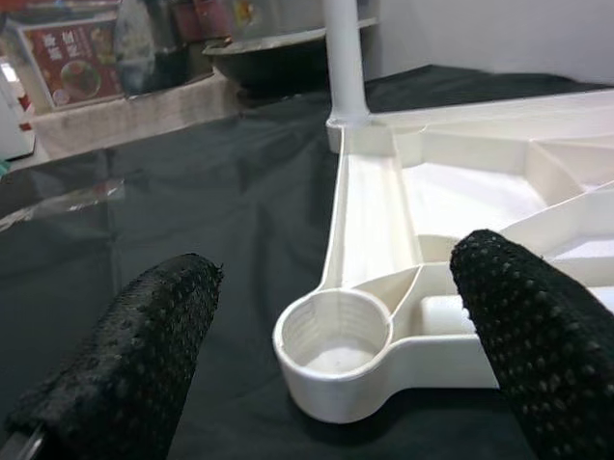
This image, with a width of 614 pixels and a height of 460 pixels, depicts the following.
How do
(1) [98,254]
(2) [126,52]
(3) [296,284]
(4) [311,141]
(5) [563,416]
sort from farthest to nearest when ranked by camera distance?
(2) [126,52] > (4) [311,141] > (1) [98,254] > (3) [296,284] > (5) [563,416]

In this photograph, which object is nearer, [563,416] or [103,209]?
[563,416]

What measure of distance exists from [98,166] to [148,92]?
1.967 feet

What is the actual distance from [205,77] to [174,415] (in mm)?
1203

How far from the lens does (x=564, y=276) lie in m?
0.073

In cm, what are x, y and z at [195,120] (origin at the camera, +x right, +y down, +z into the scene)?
(-31.5, -31.1, 111.7)

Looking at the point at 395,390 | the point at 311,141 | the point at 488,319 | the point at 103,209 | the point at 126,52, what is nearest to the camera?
the point at 488,319

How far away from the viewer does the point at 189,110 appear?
43.26 inches

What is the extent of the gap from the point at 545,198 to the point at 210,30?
1.081 meters

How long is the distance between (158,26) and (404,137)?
902 mm

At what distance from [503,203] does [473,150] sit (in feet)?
0.271

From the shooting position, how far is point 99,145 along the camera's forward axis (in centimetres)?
102.4

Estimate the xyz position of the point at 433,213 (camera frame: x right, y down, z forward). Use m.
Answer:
(0.096, -0.012, 0.297)

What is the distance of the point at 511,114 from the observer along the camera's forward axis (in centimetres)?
42.5

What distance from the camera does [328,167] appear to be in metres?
0.401

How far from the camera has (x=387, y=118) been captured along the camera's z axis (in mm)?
450

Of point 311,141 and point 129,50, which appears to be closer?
point 311,141

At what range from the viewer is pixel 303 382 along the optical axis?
6.26 inches

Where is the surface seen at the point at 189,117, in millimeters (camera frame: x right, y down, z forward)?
(-328, -316, 1106)

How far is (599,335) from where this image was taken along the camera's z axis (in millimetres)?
60

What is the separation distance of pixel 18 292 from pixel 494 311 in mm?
326

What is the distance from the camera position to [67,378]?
0.056 meters

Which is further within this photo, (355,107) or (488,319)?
(355,107)
